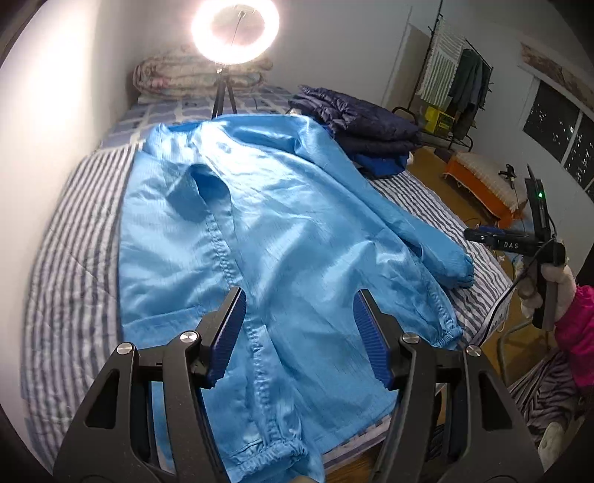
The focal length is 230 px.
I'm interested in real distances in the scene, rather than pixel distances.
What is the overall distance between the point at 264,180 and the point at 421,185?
45.3 centimetres

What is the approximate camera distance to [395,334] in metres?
0.075

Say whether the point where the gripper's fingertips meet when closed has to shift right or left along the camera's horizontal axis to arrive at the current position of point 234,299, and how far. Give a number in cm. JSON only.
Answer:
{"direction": "left", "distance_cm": 2.9}

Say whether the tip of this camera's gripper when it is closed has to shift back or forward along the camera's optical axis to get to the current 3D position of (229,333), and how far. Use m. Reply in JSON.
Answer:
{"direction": "back", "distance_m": 0.044}

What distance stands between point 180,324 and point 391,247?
316 mm

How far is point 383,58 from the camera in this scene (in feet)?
5.072

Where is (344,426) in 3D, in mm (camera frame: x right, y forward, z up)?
(47, 166, -193)

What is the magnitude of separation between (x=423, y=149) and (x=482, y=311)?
6.079 ft

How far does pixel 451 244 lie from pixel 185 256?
44.0 centimetres

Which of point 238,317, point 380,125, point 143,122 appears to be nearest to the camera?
point 238,317

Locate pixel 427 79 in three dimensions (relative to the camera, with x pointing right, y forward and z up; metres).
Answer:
(1.146, 1.431, 1.377)

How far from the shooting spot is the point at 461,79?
1398 mm

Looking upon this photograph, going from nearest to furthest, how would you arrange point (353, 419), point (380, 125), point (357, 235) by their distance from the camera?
1. point (353, 419)
2. point (357, 235)
3. point (380, 125)

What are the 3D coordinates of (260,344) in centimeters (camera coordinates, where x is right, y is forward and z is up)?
(-3.7, 20.8, -11.0)

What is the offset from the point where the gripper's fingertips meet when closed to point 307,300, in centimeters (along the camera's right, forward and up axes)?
(1.2, 14.1, -4.5)

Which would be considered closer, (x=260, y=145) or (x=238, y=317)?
(x=238, y=317)

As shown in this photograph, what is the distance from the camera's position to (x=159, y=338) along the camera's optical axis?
0.607 feet

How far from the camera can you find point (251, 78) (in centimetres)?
100.3

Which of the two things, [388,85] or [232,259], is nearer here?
[232,259]

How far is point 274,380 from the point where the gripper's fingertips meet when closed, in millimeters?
116

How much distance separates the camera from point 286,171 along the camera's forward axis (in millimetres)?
482

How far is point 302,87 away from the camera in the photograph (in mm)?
568

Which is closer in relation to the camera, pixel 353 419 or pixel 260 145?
pixel 353 419

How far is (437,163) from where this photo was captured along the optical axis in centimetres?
160.5

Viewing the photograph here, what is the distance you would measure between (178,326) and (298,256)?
0.182 metres

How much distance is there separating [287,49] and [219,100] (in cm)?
113.0

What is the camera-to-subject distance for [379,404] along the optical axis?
0.186 metres
